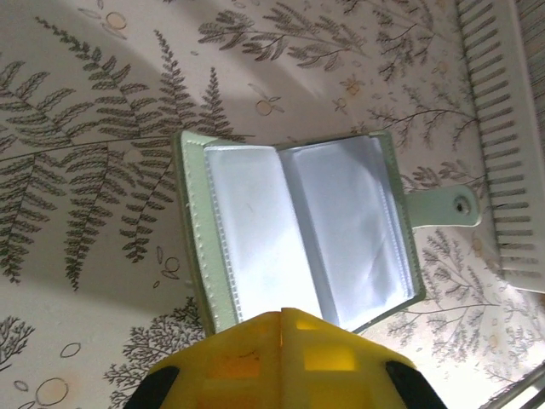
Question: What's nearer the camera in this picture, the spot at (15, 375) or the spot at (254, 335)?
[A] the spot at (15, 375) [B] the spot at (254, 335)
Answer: [B] the spot at (254, 335)

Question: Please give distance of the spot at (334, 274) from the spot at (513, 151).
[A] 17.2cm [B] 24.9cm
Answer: [A] 17.2cm

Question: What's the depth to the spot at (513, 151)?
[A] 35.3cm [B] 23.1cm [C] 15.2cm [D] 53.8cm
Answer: [B] 23.1cm

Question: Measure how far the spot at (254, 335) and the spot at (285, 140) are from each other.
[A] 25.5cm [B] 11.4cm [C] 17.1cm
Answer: [B] 11.4cm

